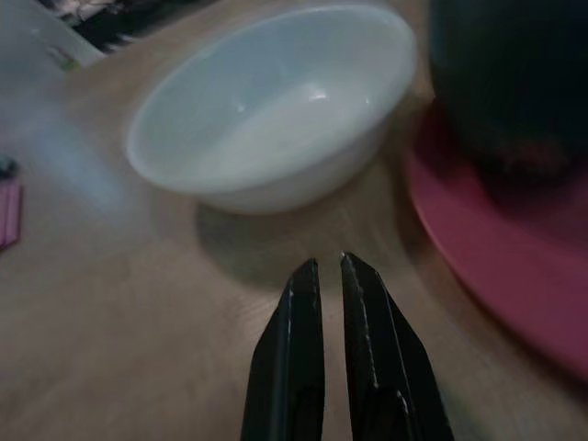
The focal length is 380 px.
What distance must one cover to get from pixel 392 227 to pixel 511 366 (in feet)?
0.227

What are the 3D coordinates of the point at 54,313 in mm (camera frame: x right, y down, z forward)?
(-129, 48, 202)

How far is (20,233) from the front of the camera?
10.47 inches

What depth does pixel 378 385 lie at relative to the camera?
0.208 feet

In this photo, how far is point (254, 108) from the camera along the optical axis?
24.1cm

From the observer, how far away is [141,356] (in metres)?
0.165

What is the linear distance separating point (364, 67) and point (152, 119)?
0.122 m

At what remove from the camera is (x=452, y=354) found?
0.125 m

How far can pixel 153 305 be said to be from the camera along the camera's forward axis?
182 millimetres

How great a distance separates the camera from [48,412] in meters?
0.163

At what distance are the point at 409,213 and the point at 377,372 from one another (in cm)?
11.3

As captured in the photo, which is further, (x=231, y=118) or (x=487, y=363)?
(x=231, y=118)

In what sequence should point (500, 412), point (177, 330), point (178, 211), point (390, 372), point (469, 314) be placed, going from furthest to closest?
point (178, 211) > point (177, 330) > point (469, 314) > point (500, 412) > point (390, 372)

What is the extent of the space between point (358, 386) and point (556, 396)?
0.077m

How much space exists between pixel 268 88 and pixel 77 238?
0.155 m

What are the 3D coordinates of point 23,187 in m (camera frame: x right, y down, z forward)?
(-0.225, -0.029, 0.312)

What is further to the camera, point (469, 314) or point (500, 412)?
point (469, 314)

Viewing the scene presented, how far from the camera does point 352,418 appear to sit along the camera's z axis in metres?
0.074

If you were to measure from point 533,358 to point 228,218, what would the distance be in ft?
0.484

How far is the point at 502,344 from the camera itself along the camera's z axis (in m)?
0.122

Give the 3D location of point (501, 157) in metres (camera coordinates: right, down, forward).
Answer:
(0.074, -0.024, 0.136)

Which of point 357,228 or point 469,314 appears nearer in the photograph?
point 469,314

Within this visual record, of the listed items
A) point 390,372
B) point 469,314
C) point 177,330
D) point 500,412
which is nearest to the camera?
point 390,372
